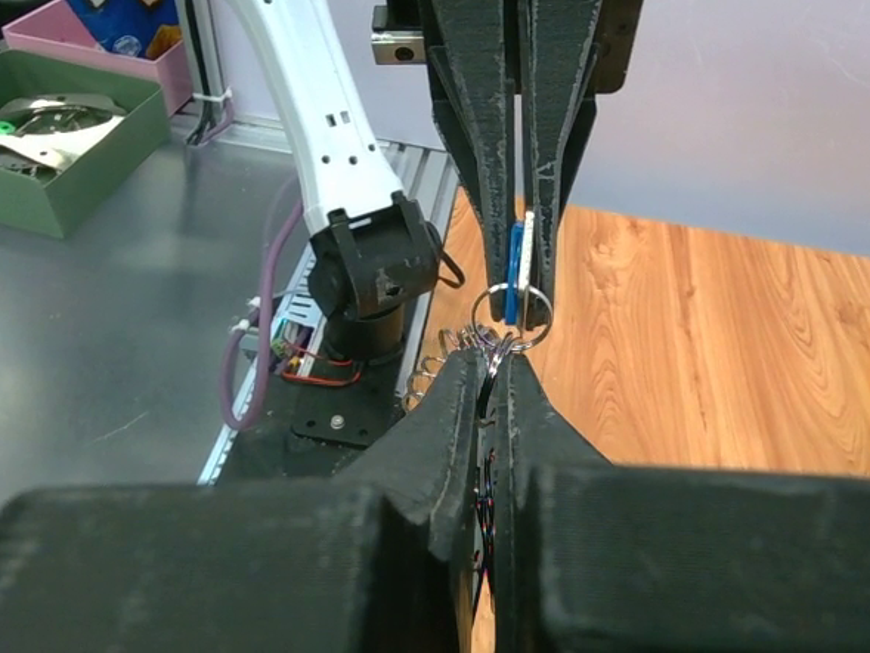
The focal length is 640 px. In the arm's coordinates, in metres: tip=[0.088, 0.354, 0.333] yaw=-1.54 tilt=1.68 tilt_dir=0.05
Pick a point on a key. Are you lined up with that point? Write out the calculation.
Key: at (516, 262)
Spot straight below the gripper: below the image
Gap right in the image: about 0.009 m
Gap up in the image: about 0.014 m
Image right, in the arm's axes = (cos(yaw), sin(yaw)) = (cos(-1.54), sin(-1.54)) = (0.031, -1.000)
Image up, in the arm's axes = (-sin(yaw), cos(yaw)) = (1.000, 0.031)
Move = gap right * image right + gap up * image up = 0.009 * (0.031, -1.000) + 0.014 * (1.000, 0.031) = (0.014, -0.009) m
Goal = tip + move = (0.088, 0.354) + (0.014, -0.009) = (0.102, 0.345) m
Length of the move = sqrt(0.014^2 + (-0.009)^2) = 0.017 m
Lined up (within 0.02 m)? 0.017 < 0.02, so yes
